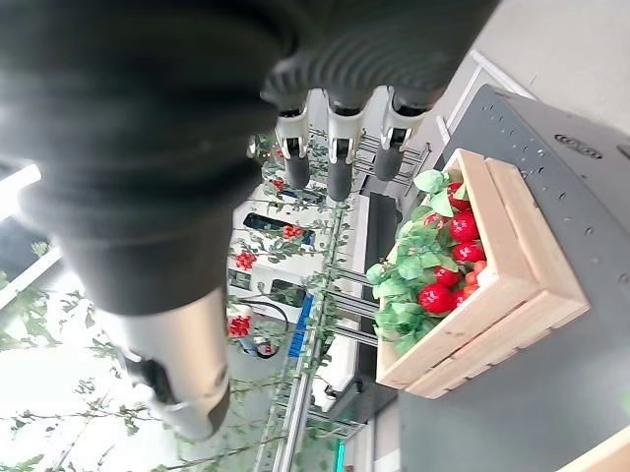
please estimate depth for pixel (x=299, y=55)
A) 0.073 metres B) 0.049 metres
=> A) 0.073 metres
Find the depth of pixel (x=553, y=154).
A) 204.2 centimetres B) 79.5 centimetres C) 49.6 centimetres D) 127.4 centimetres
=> C) 49.6 centimetres
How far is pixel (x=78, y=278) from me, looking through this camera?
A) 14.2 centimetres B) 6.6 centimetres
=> B) 6.6 centimetres
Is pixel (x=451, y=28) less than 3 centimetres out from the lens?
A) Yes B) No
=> B) No
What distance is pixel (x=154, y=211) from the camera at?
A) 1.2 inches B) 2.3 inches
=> B) 2.3 inches
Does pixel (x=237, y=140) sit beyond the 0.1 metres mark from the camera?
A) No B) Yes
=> A) No
